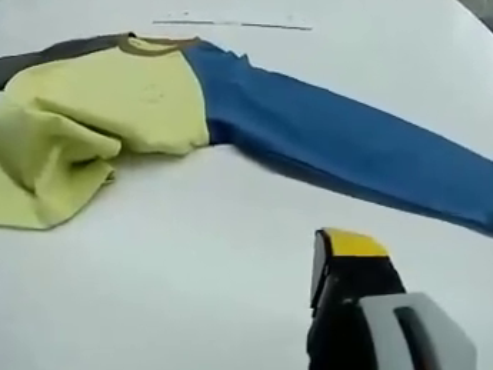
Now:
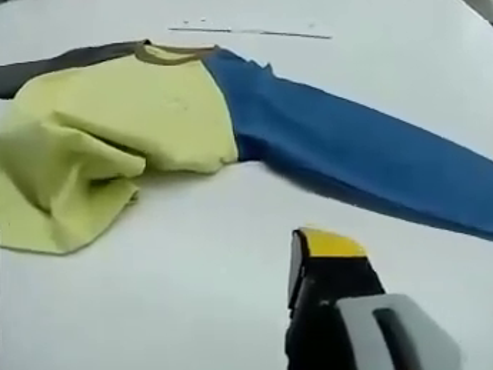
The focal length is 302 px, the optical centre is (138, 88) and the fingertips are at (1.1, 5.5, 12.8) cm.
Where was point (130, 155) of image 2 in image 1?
[107, 137]
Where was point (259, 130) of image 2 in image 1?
[232, 117]
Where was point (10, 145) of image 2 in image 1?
out of view
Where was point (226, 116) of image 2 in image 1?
[201, 103]
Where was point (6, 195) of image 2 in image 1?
out of view
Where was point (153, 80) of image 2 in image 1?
[134, 70]
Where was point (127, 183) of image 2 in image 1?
[104, 164]
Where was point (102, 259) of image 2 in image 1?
[82, 236]
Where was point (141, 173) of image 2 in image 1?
[116, 155]
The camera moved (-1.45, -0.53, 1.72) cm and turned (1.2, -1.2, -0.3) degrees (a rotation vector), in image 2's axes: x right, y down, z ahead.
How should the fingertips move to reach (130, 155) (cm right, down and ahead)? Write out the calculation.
In image 1: (107, 137)
Lens distortion: small
With the camera's turn undone = (107, 137) rotated by (-1.2, 1.2, 0.3) degrees = (113, 143)
Disparity in x = 113 − 130 = -17 px
Pixels from centre = 113 − 138 = -25 px
Depth = (focal length × move right − pixels from centre × move ahead) / disparity = (302 × (-1.45) − (-25) × 1.72) / (-17) = (-437.9 − (-43)) / (-17) = -394.9 / (-17) = 23.2 cm
Right of the camera = (x − centre x) × depth / focal length = (130 − 138) × 23.2 / 302 = -0.6 cm
Down from the camera = (y − centre y) × depth / focal length = (155 − 88) × 23.2 / 302 = 5.1 cm
From the fingertips = (right, down, depth) − fingertips = (-0.6, 5.1, 23.2) − (1.1, 5.5, 12.8) = (-1.7, -0.4, 10.4) cm
Between the fingers? no
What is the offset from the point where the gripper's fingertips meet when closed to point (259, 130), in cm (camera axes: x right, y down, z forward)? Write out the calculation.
In image 1: (232, 117)
Lens distortion: too large to triangulate
Estimated depth ≈ 24.2 cm
Right of the camera ≈ 10.3 cm
Down from the camera ≈ 3.6 cm
From the fingertips = (right, down, depth) − fingertips = (10.3, 3.6, 24.2) − (1.1, 5.5, 12.8) = (9.2, -1.9, 11.4) cm
Between the fingers? no
